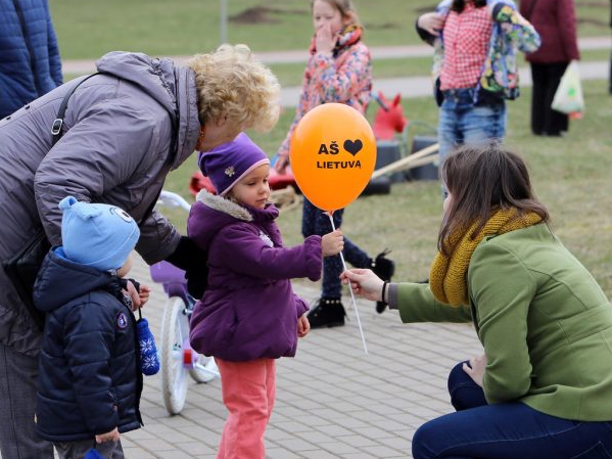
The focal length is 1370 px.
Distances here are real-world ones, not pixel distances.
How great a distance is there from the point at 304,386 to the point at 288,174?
433 cm

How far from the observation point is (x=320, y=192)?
5500mm

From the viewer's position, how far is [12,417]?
451 cm

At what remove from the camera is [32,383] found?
4.50 metres

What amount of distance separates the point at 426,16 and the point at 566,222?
2.58 metres

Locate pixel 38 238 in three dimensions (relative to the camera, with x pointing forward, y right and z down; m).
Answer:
(4.27, -0.83, 0.03)

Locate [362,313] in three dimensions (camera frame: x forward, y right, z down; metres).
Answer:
(8.34, 0.34, 0.51)

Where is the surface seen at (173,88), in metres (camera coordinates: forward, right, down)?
(4.32, -0.42, -0.44)

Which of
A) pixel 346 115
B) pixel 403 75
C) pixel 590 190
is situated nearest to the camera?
pixel 346 115

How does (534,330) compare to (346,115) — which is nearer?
(534,330)

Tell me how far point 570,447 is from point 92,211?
1620 millimetres

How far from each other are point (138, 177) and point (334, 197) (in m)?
1.41

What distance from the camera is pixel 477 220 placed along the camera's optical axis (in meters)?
4.33

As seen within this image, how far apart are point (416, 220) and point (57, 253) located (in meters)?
7.15

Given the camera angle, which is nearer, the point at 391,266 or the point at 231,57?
the point at 231,57

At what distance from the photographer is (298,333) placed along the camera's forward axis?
17.3ft

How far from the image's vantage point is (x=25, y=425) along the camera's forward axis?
14.8 ft

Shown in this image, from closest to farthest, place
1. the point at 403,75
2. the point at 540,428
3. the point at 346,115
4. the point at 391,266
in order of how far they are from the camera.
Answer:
the point at 540,428 → the point at 346,115 → the point at 391,266 → the point at 403,75

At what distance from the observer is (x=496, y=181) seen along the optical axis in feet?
14.2

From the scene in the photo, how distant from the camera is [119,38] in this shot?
3695 cm

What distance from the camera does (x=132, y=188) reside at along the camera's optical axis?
429cm

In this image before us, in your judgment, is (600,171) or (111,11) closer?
(600,171)

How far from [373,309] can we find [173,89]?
431cm
